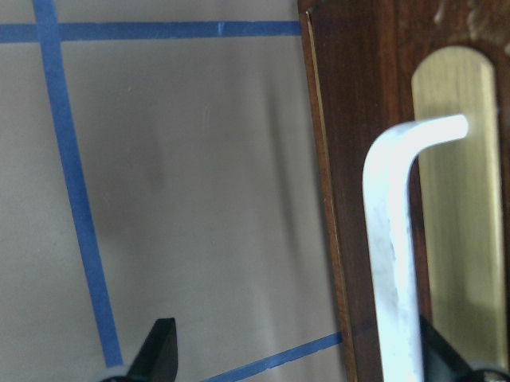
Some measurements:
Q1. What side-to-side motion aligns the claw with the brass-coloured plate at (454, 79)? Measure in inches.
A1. 2.6 inches right

